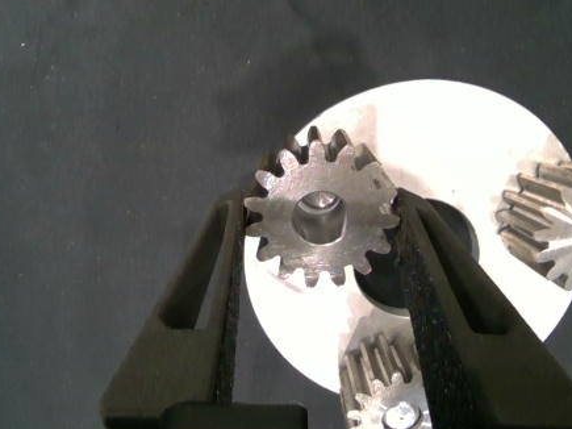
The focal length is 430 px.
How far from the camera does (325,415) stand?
197 mm

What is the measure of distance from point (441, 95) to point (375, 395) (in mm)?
111

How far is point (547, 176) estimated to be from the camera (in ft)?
0.50

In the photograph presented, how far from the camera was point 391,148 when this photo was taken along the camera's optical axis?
0.16 m

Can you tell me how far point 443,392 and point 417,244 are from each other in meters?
0.03

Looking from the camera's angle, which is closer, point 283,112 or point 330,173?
point 330,173

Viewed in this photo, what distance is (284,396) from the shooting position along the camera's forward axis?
0.637 feet

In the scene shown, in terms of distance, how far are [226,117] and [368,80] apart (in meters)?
0.06

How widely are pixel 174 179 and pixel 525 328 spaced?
13.0 cm

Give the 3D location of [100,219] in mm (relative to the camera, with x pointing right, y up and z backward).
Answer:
(-75, -2, -171)

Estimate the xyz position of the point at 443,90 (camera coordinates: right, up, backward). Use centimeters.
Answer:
(5.6, 4.4, -15.0)

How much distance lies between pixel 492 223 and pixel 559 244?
0.03 meters

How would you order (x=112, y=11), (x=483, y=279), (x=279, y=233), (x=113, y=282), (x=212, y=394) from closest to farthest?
(x=212, y=394)
(x=483, y=279)
(x=279, y=233)
(x=112, y=11)
(x=113, y=282)

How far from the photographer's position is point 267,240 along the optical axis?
0.386ft

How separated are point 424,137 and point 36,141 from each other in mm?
147

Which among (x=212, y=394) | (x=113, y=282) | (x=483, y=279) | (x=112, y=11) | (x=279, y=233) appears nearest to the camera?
(x=212, y=394)

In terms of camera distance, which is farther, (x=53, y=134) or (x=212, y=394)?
(x=53, y=134)

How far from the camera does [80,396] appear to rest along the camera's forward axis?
191 mm

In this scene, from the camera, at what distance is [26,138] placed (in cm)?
16.2

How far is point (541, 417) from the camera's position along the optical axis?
0.06 meters

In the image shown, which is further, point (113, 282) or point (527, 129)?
point (113, 282)

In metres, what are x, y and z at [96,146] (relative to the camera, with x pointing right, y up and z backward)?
(-0.073, 0.026, -0.163)

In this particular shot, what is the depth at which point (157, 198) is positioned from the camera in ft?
0.55
